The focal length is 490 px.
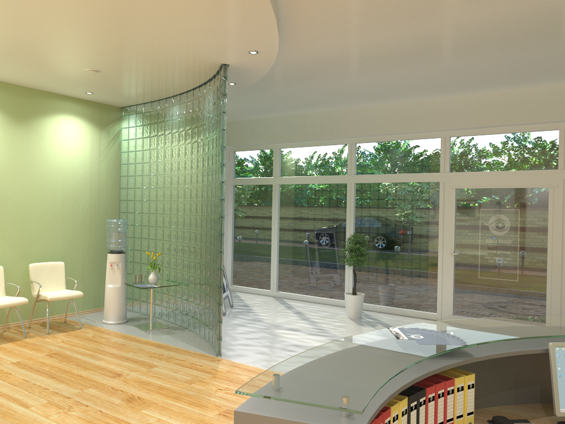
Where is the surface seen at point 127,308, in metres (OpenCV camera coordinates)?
(-2.55, 1.58, 8.03)

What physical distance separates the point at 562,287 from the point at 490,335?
540cm

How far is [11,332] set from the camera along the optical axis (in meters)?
6.50

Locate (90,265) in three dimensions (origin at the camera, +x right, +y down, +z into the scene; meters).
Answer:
(-3.04, 0.84, 7.76)

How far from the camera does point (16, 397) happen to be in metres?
4.30

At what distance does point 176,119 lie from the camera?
23.6 feet

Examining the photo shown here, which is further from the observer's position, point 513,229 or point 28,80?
point 513,229

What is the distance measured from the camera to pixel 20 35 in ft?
15.7

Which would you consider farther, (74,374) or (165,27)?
(74,374)

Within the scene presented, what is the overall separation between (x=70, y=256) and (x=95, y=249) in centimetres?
44

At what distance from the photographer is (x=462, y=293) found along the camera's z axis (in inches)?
298

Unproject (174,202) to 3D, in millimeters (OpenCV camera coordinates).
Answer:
(-1586, -134, 7193)

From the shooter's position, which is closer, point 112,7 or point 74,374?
point 112,7

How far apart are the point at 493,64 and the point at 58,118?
6042 mm

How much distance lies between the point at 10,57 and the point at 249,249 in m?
5.65

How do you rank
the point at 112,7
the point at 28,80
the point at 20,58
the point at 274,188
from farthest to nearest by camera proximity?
the point at 274,188
the point at 28,80
the point at 20,58
the point at 112,7

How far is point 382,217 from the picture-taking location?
8327mm

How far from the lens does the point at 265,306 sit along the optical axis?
863 cm

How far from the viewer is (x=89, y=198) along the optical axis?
7724mm

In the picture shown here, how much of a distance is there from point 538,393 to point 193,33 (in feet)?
13.2

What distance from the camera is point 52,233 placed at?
7.22 m

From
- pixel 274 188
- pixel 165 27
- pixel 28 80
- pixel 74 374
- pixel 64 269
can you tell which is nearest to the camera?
pixel 165 27

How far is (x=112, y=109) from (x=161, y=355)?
14.2ft
